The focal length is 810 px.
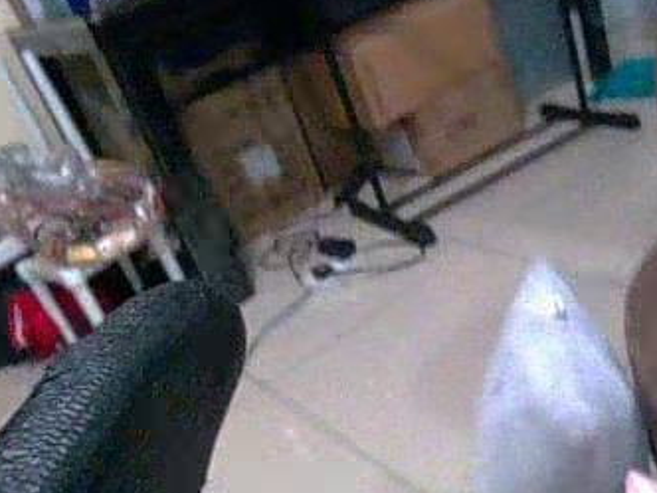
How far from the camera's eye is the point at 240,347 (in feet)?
0.339

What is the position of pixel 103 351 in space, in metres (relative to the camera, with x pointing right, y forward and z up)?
(-0.022, 0.081, -0.010)

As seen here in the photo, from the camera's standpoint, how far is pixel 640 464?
24.50 inches

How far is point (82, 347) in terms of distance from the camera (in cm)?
8.3

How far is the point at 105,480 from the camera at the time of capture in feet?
0.222

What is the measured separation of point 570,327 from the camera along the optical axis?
27.82 inches

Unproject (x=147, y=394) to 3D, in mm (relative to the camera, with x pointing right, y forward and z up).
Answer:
(-16, 75, -14)

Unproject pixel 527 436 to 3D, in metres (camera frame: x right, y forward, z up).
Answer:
(0.164, 0.646, -0.158)

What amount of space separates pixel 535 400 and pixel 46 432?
2.022ft

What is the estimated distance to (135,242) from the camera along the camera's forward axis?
1.753 metres

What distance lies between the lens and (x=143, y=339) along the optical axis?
0.082m

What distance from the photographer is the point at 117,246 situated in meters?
1.739

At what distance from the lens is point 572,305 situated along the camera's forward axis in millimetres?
742
